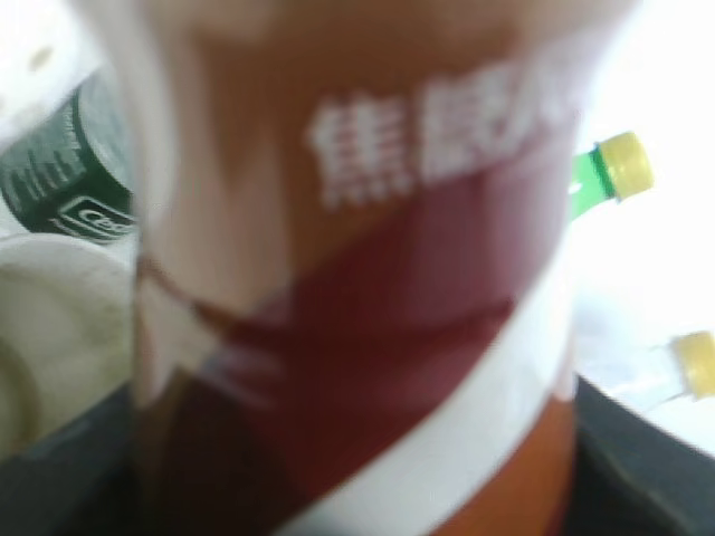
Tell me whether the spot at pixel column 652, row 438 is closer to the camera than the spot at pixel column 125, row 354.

Yes

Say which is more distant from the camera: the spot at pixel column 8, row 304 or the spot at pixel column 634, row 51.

spot at pixel column 634, row 51

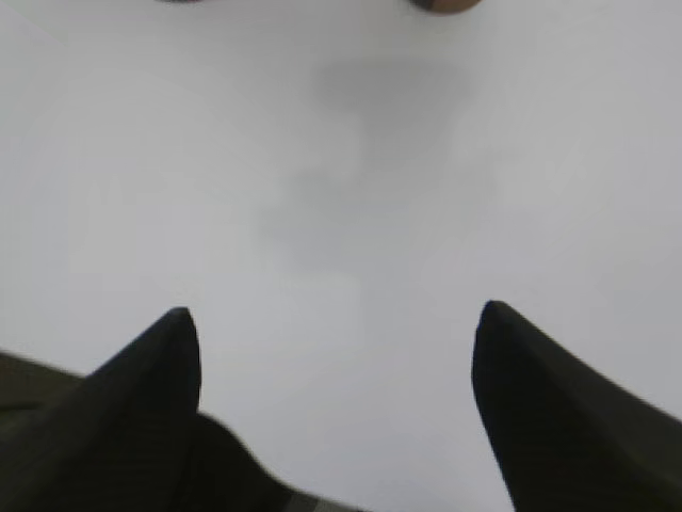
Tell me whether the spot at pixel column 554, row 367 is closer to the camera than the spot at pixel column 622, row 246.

Yes

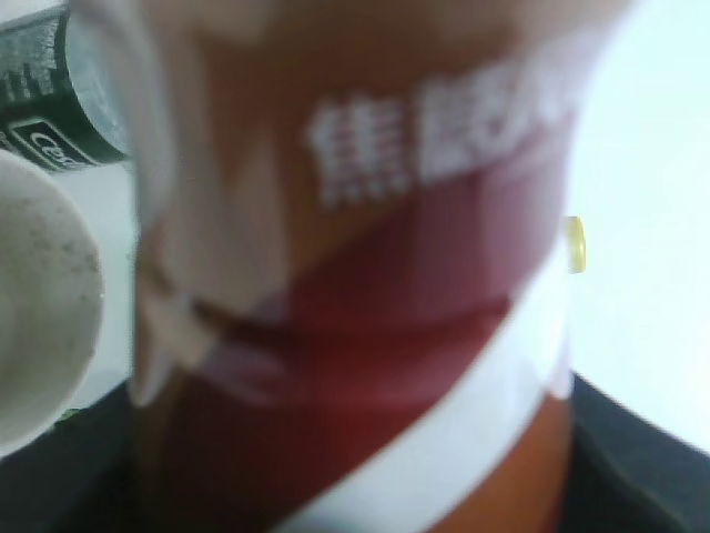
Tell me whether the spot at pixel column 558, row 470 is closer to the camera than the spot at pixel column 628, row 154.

Yes

